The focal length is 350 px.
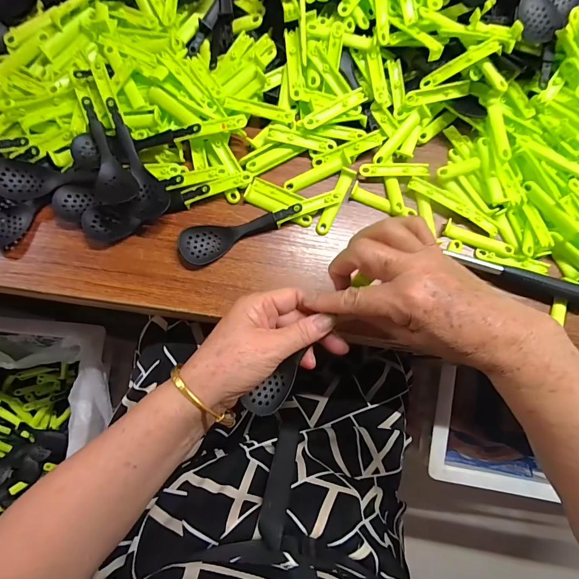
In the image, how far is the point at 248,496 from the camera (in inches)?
13.02

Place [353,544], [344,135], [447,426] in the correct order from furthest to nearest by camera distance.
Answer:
[447,426], [344,135], [353,544]

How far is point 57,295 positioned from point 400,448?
1.539 ft

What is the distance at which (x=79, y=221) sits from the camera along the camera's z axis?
1.195 ft

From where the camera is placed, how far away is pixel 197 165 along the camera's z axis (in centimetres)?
38.4

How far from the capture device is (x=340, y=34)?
39.6 cm

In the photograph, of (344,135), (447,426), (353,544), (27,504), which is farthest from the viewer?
(447,426)

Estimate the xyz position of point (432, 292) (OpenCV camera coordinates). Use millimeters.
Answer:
(100, 4, 247)

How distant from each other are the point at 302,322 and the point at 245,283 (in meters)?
0.101

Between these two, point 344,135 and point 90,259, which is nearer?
point 90,259

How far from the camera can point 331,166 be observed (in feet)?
1.303

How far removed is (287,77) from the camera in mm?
405

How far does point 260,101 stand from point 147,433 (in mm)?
353

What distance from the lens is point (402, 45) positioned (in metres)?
0.404

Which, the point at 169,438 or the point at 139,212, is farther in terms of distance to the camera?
the point at 139,212

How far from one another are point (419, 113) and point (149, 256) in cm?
32.6

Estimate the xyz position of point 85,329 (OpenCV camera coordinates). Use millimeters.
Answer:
(-311, 64, 523)

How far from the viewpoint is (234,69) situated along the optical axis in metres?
0.405

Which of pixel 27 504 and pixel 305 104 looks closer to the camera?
pixel 27 504

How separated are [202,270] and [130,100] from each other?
0.196 m

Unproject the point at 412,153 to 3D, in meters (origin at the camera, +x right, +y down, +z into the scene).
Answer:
(0.134, -0.147, 0.401)

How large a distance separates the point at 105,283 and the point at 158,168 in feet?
0.436

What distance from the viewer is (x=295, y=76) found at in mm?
403
